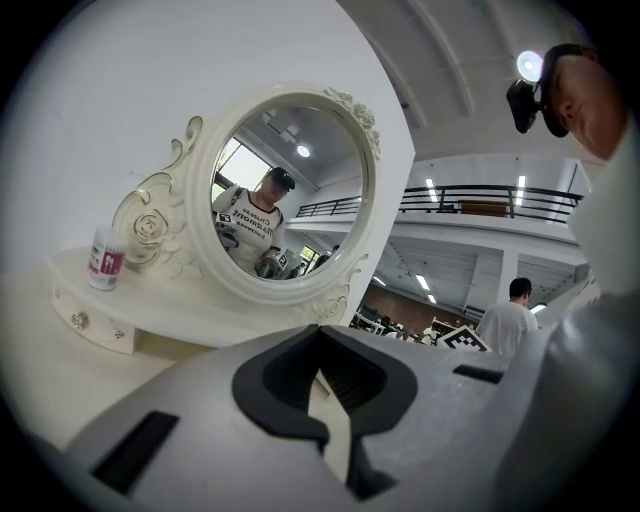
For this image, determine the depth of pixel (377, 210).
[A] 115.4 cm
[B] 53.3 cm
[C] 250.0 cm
[B] 53.3 cm
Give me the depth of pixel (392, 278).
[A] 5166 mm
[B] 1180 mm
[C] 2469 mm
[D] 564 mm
[A] 5166 mm
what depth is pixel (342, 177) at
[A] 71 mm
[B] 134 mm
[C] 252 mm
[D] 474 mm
[D] 474 mm
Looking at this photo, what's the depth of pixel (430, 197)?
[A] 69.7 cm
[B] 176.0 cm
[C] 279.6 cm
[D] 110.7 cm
[C] 279.6 cm
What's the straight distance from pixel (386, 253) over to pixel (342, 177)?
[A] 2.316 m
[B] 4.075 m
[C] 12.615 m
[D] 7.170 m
[B] 4.075 m
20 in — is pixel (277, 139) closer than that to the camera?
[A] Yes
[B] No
[A] Yes
